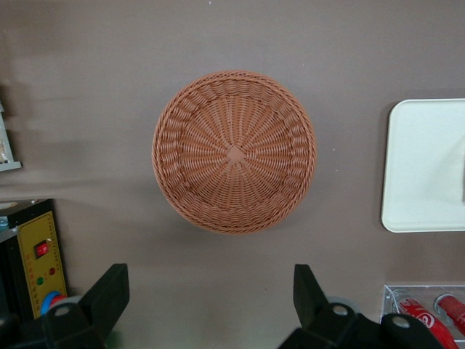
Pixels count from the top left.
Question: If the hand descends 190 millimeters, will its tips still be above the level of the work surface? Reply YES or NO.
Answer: YES

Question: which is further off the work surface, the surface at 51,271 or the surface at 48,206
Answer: surface at 51,271

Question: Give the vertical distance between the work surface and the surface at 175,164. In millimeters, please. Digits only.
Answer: 20

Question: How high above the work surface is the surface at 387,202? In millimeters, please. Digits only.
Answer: 0

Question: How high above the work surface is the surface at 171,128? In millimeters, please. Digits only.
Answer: 36

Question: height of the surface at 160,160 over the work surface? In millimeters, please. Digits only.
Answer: 47

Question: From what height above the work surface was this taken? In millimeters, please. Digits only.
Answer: 558

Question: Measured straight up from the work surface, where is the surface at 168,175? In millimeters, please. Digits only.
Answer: 41

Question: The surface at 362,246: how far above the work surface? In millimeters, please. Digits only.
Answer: 0

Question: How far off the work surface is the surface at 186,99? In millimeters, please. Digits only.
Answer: 44

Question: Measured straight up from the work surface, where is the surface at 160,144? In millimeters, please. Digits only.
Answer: 49

